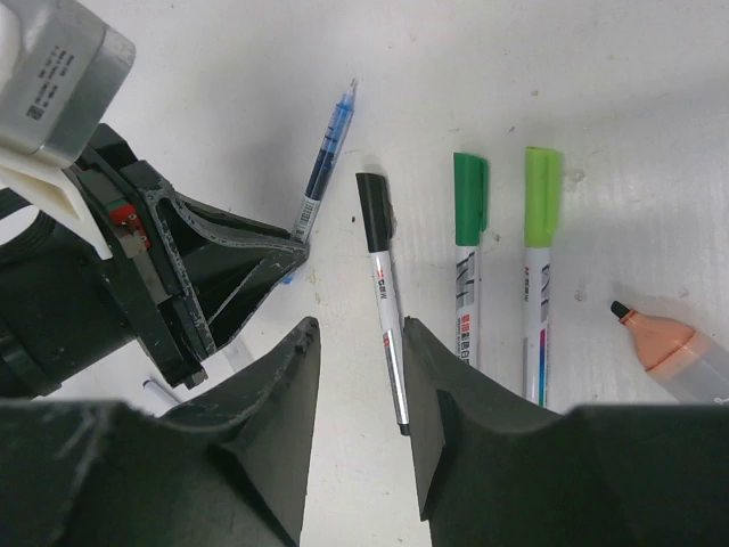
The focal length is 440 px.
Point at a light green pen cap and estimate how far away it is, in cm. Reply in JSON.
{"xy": [542, 160], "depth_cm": 17.7}
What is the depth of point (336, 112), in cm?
23.6
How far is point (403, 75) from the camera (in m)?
0.215
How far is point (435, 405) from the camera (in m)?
0.083
